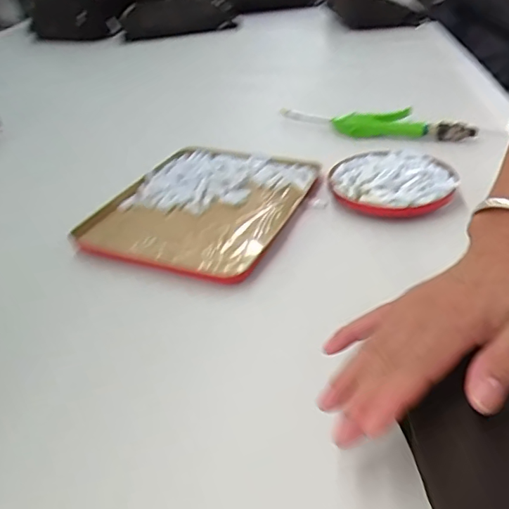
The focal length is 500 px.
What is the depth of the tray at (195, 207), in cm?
55.9
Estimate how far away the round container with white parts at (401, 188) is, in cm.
55.2
